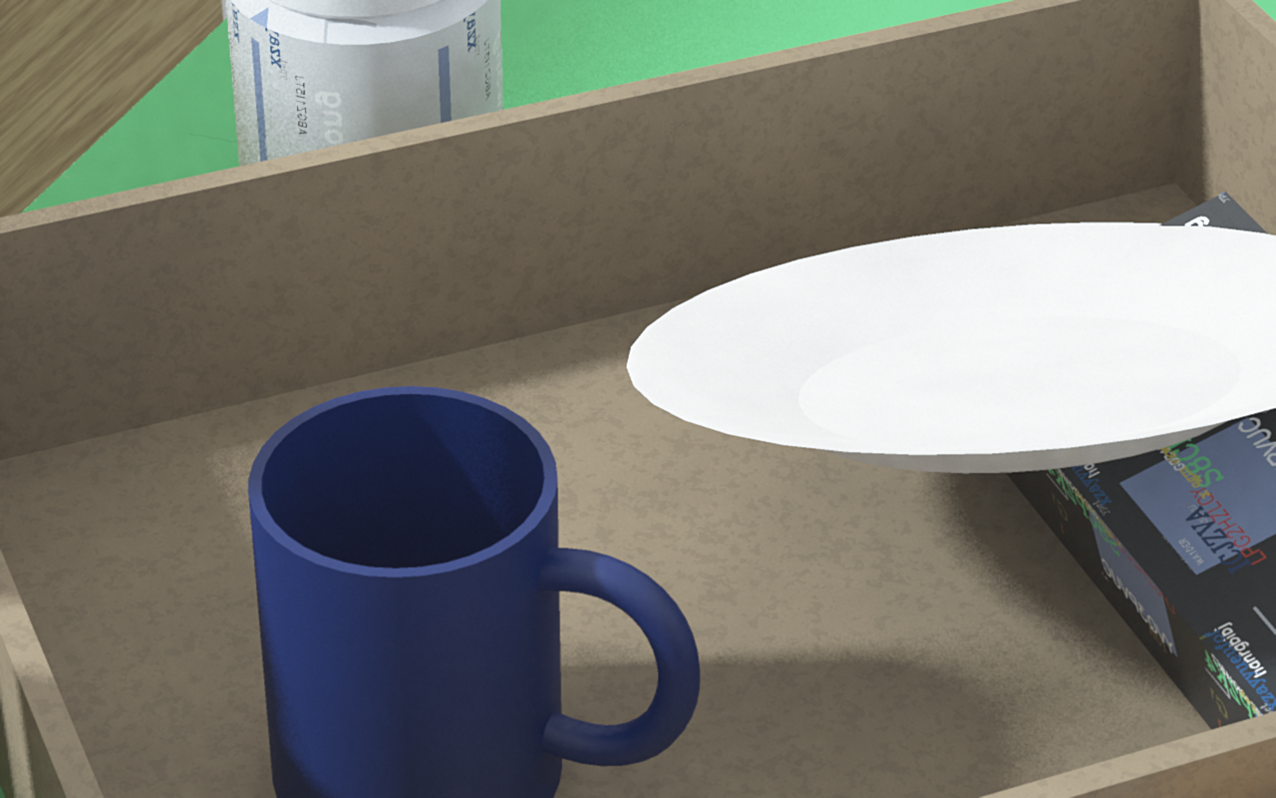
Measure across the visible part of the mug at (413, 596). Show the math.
Actual size ≈ 9.0 cm
Edges: (259, 610), (649, 577)
Size in pixels = √((649 − 259)² + (610 − 577)²) = 391 px
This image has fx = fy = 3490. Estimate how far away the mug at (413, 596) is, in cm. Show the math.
Depth = focal length × actual size / size in pixels = 3490 × 9.0 / 391 = 80.3 cm
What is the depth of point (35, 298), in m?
0.92
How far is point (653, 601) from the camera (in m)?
0.79
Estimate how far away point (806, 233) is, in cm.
101.0
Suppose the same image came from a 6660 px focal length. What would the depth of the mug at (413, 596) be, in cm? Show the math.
Depth = focal length × actual size / size in pixels = 6660 × 9.0 / 391 = 153.3 cm
